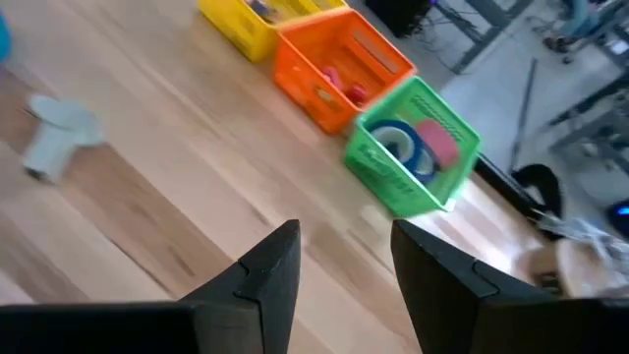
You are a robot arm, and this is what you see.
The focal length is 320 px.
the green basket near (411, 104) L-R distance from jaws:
9.9 cm to the right.
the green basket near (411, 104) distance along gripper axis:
30.4 cm.
